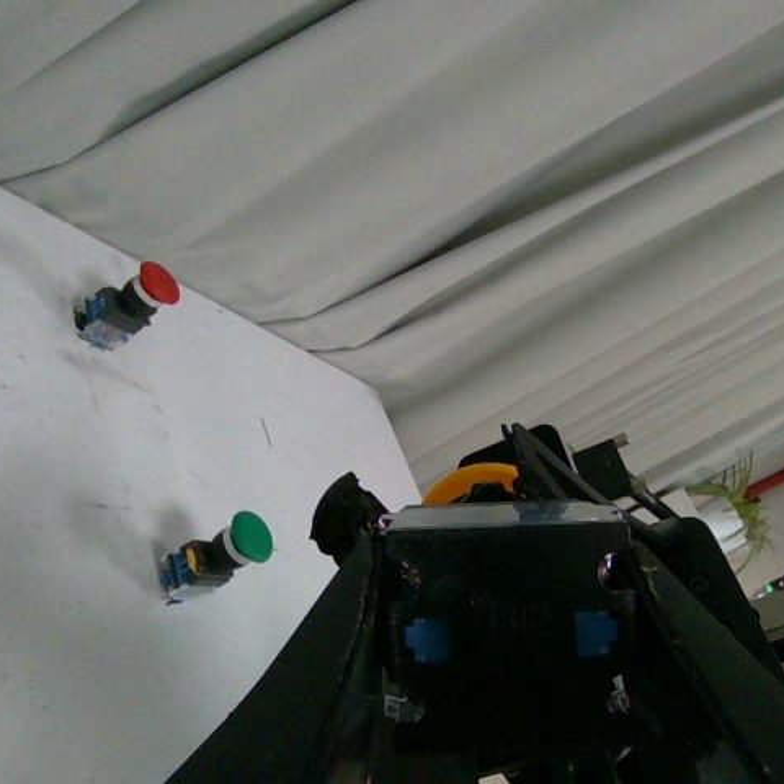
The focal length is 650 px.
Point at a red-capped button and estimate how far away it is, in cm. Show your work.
Position in the image: (124, 306)
Edge pixels: (80, 337), (173, 276)
Apparent size = sqrt((173 - 80)^2 + (337 - 276)^2) = 111 px
Actual size ≈ 8.5 cm
Distance from the camera = focal length * actual size / apparent size = 650 * 8.5 / 111 = 49.8 cm
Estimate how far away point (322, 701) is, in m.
0.07
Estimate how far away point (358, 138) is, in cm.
57.3
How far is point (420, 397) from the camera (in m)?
1.08
